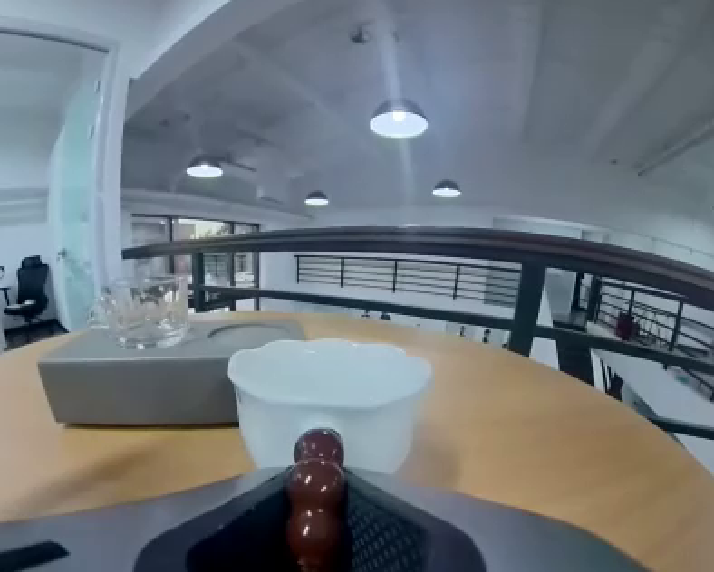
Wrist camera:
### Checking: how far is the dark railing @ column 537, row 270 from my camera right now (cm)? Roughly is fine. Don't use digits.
sixty-five centimetres

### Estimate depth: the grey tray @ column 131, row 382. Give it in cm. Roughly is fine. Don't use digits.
sixteen centimetres

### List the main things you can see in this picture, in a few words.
white bowl, glass cup, grey block, wooden table, railings, ceiling lamps, office chair

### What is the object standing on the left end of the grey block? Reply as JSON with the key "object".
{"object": "clear glass cup"}

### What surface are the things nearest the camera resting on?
They are resting on a light wooden table with a curved edge.

